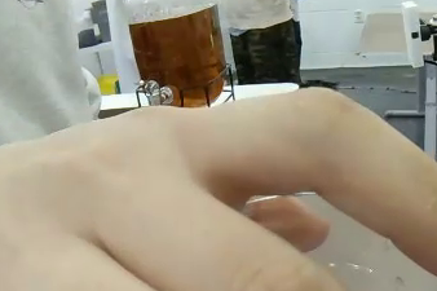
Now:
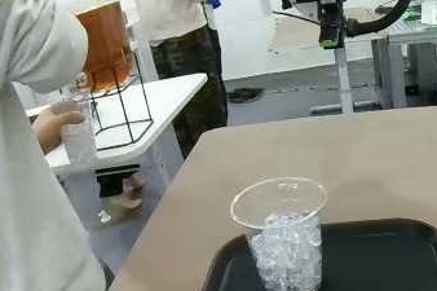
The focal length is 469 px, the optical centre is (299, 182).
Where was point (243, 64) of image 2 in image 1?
[319, 55]
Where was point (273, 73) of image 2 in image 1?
[348, 67]
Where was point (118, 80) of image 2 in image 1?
[209, 99]
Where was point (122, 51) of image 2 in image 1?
[215, 63]
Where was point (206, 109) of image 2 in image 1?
hidden
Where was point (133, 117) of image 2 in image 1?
hidden
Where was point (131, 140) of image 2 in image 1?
hidden
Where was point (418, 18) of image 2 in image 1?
out of view
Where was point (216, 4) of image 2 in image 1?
out of view
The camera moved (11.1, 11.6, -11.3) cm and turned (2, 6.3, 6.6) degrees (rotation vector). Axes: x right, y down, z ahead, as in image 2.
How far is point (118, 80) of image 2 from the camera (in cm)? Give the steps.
Same point in image 1: (209, 99)
Lens distortion: too large to triangulate
Depth by eye ~ 89.6 cm
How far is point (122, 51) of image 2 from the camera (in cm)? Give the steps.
Same point in image 1: (215, 63)
Lens distortion: too large to triangulate
Depth by eye ~ 88.2 cm
